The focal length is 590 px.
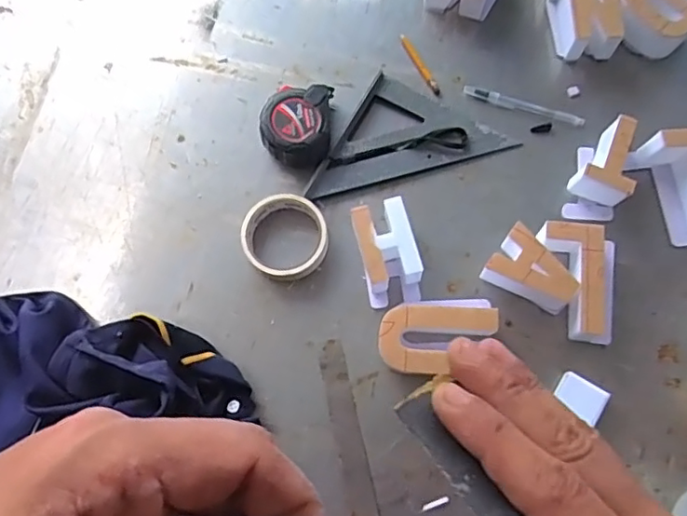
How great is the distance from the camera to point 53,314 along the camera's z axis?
1.966ft

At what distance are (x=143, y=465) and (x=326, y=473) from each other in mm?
469

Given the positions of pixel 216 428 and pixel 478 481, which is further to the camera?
pixel 478 481

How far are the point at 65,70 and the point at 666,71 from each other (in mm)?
726

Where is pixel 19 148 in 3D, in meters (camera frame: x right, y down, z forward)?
(-0.388, -0.131, 0.703)

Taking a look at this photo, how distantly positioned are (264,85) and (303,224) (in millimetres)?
185

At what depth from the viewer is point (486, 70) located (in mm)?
702

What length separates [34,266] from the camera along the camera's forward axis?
0.66m

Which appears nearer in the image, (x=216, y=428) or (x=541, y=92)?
(x=216, y=428)

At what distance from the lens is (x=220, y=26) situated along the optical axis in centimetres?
73.6

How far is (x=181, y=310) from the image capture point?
628 mm

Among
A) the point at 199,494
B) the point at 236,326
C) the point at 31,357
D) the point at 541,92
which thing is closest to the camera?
the point at 199,494

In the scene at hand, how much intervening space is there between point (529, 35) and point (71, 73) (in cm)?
56.8

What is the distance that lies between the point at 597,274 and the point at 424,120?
0.836ft

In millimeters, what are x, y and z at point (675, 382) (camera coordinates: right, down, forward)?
(331, 124, 585)

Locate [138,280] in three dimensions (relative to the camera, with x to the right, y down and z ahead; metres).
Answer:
(-0.225, 0.025, 0.645)

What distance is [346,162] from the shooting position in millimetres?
662

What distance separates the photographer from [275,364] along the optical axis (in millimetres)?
607

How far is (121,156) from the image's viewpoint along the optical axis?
2.260 feet

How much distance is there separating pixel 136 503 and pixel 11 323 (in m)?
0.54

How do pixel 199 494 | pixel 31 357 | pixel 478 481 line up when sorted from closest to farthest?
pixel 199 494 → pixel 478 481 → pixel 31 357

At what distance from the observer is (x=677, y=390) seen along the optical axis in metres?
0.58
